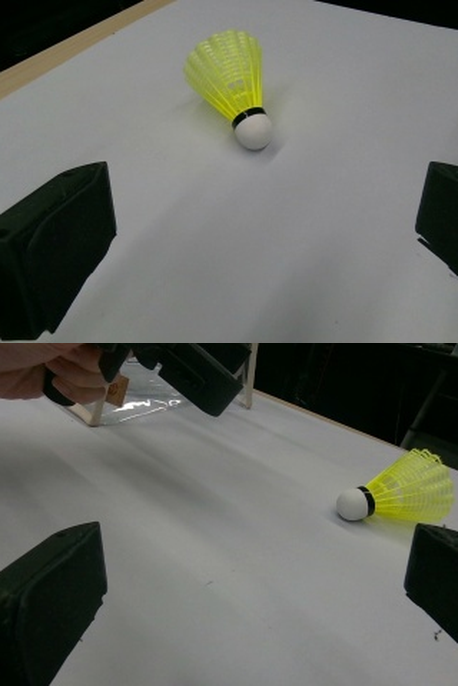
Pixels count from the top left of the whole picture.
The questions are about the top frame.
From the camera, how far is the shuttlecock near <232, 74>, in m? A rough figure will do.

0.22 meters

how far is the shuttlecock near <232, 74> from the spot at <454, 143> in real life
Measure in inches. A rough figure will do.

7 inches

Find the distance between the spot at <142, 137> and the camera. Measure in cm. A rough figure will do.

25 centimeters

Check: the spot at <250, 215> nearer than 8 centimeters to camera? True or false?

False

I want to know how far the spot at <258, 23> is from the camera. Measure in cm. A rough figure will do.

36 centimeters

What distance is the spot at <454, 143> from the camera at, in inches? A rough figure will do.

9 inches

